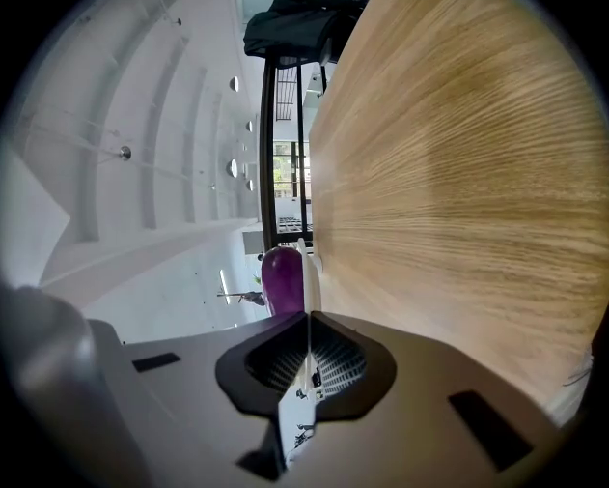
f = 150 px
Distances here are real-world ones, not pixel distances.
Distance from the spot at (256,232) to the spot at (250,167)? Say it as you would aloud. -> two hundred seventy-seven centimetres
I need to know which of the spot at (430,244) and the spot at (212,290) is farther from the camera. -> the spot at (212,290)
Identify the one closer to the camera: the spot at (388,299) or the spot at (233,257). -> the spot at (388,299)
